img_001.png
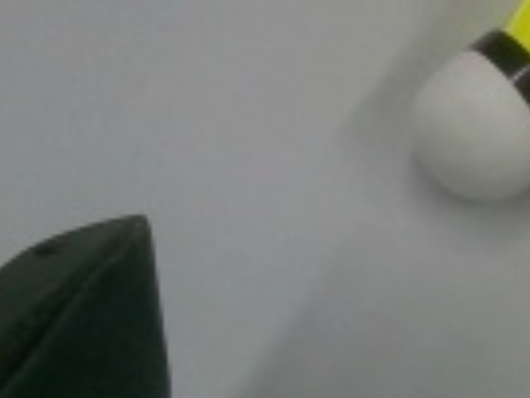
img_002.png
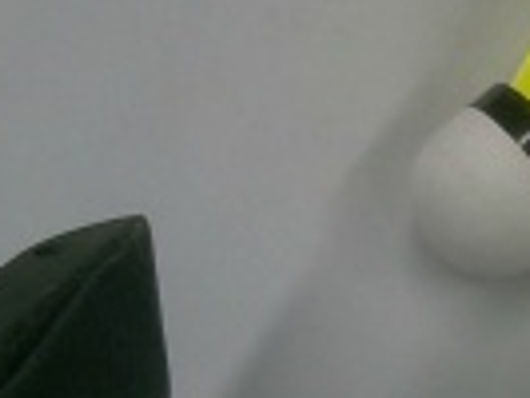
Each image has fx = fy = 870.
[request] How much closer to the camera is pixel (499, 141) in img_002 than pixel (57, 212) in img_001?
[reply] 0.034 metres
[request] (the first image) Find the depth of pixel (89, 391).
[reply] 0.081 metres
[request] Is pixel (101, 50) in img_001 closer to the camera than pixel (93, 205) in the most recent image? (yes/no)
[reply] no
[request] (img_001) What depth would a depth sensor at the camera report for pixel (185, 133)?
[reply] 0.165 metres
